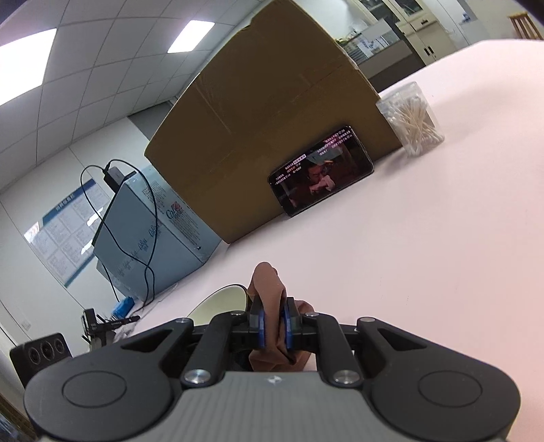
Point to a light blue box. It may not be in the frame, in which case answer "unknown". 150,231
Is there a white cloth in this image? No
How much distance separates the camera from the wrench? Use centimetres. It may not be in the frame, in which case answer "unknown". unknown
